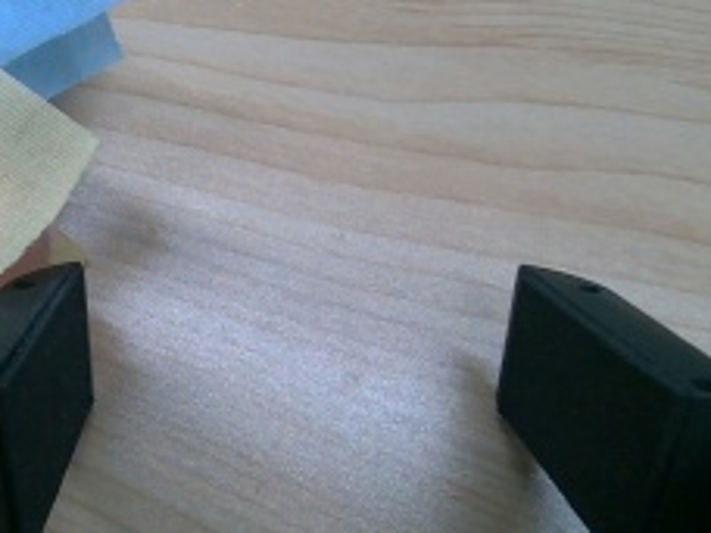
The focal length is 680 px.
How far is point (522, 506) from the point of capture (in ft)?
0.333

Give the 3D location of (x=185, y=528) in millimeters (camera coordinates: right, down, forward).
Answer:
(-24, 37, 92)

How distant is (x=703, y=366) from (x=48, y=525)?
83 mm

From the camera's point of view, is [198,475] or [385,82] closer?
[198,475]

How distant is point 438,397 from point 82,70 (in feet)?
0.246

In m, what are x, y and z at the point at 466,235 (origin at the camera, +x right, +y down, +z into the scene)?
(0.019, -0.005, 0.125)

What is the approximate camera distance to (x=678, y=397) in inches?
2.66

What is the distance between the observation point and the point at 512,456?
105 mm

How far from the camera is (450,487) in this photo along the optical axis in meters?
0.101

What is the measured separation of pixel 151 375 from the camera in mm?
102

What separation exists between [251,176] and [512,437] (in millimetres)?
63

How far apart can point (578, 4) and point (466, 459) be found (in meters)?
0.109

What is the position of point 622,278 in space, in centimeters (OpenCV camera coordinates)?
(4.5, 0.2, 12.5)

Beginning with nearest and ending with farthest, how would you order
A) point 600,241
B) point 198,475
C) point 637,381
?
point 637,381 < point 198,475 < point 600,241

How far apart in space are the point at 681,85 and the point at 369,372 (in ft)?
0.307

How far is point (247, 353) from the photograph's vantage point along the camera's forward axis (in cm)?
10.7

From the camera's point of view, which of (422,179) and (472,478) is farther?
(422,179)

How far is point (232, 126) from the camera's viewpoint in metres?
0.130

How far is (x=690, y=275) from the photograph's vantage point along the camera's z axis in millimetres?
127

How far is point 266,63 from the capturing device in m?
0.140

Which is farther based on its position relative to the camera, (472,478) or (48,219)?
(472,478)

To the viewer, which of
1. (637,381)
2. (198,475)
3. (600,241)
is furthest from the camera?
(600,241)

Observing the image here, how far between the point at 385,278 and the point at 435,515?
1.54 inches
